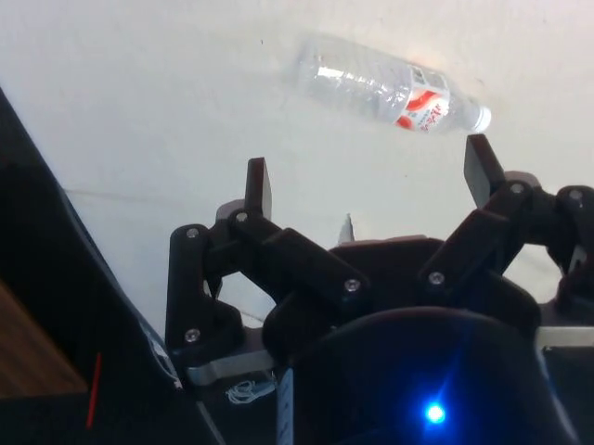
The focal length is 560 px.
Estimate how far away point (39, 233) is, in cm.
137.7
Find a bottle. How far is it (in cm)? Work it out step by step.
Position in the image: (386, 85)
Edges: (293, 57), (489, 123)
Apparent size = √((489 - 293)² + (123 - 57)²) = 207 px
True size ≈ 23.7 cm
Distance = focal length × true size / apparent size = 560 × 23.7 / 207 = 64.1 cm
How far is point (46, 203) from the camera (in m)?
1.41
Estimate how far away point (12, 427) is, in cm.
126.2
